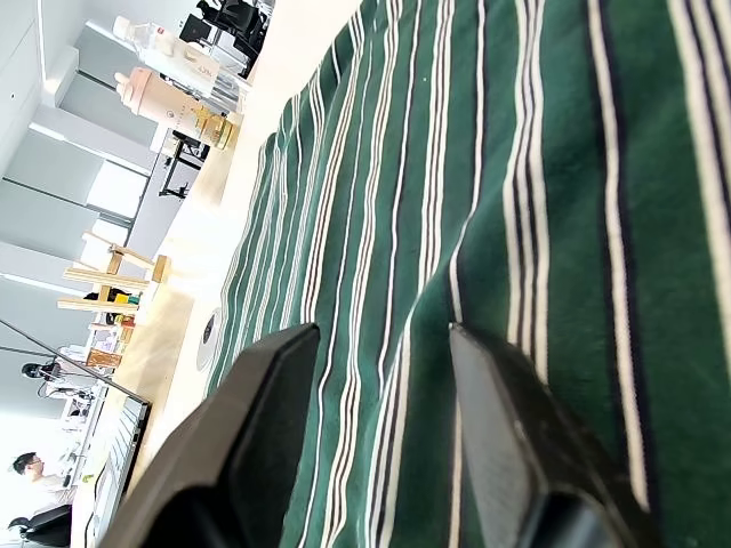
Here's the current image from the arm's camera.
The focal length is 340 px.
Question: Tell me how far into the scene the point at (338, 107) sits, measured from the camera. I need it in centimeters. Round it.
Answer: 23 cm

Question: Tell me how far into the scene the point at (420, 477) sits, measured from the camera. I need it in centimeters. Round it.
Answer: 10 cm

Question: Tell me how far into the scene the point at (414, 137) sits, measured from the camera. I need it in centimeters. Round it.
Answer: 15 cm

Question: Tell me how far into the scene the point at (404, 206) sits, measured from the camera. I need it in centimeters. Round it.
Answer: 14 cm

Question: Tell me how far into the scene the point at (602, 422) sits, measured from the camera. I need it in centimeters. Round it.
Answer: 7 cm

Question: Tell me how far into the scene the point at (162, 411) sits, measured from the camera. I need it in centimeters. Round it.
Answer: 44 cm

